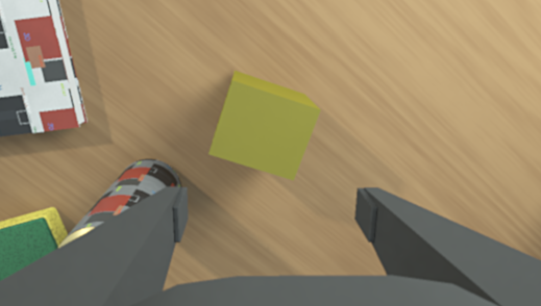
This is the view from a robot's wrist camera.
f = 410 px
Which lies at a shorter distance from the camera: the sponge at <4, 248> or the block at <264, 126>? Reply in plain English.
Of the two, the sponge at <4, 248> and the block at <264, 126>, the one nearest the camera is the block.
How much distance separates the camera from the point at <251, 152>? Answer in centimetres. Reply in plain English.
The z-distance from the camera to the point at <251, 152> is 27.0 cm.
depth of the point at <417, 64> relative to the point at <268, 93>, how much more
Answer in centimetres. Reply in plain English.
From the viewpoint, the point at <417, 64> is farther than the point at <268, 93> by approximately 7.4 cm.
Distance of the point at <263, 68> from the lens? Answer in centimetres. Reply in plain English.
The distance from the camera to the point at <263, 68> is 32.6 cm.
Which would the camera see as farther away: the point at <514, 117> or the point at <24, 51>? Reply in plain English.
Comparing the point at <514, 117> with the point at <24, 51>, the object at greater depth is the point at <514, 117>.
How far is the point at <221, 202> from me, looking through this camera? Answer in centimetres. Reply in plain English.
The photo places the point at <221, 202> at a depth of 35.7 cm.
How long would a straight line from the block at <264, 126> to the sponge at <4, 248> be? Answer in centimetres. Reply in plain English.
The distance of the block at <264, 126> from the sponge at <4, 248> is about 24.5 cm.
